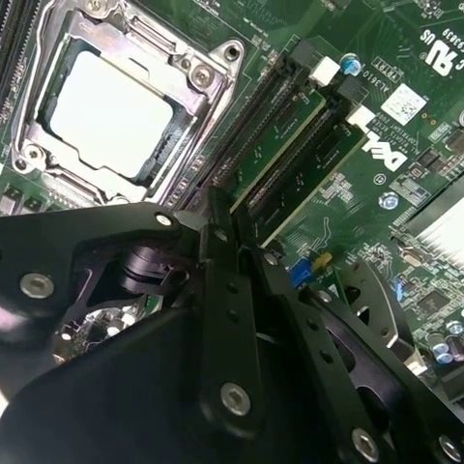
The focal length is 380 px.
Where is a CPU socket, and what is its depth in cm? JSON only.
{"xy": [122, 97], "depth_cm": 15.3}
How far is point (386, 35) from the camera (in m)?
0.137
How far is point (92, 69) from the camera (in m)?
0.149
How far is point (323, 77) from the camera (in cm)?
13.1
